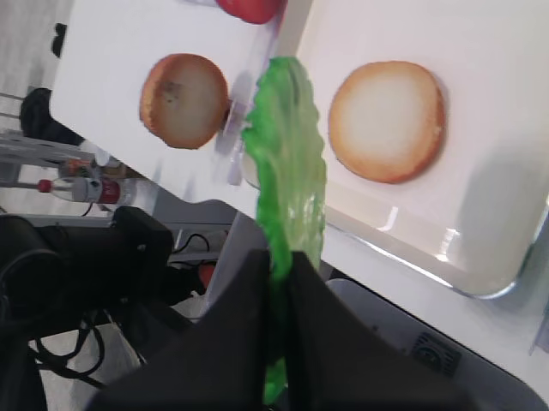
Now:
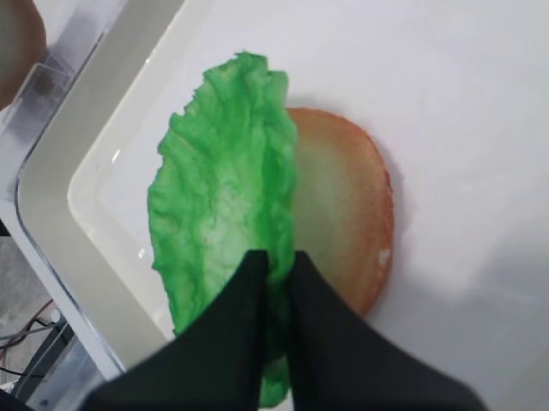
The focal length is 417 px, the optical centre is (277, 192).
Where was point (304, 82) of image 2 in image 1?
[383, 54]
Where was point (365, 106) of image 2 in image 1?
[420, 52]
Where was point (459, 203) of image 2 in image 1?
[483, 77]
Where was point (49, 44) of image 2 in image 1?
[229, 95]
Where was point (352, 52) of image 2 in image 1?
[404, 30]
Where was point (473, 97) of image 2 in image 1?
[473, 26]
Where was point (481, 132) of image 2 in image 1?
[482, 40]
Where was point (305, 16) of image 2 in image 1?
[374, 24]
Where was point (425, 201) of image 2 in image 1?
[465, 84]
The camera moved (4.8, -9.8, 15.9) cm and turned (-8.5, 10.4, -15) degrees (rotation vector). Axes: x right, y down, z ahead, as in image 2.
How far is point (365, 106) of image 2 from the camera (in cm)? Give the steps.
Match in image 1: (420, 52)
Lens distortion: small
Without the rotation = (420, 52) rotated by (8.5, -10.4, 15) degrees = (385, 23)
Shift in y = 23 - 106 = -83 px
Pixels from centre = 23 - 192 = -169 px
Depth = (focal length × move down - pixels from centre × move ahead) / shift = (417 × (-9.8) - (-169) × 15.9) / (-83) = (-4086.6 - (-2687.1)) / (-83) = -1399.5 / (-83) = 16.9 cm
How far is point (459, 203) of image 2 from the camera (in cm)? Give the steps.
Match in image 1: (483, 77)
Lens distortion: small
Without the rotation = (483, 77) rotated by (8.5, -10.4, 15) degrees = (432, 66)
Shift in y = 66 - 203 = -137 px
Pixels from centre = 66 - 192 = -126 px
Depth = (focal length × move down - pixels from centre × move ahead) / shift = (417 × (-9.8) - (-126) × 15.9) / (-137) = (-4086.6 - (-2003.4)) / (-137) = -2083.2 / (-137) = 15.2 cm
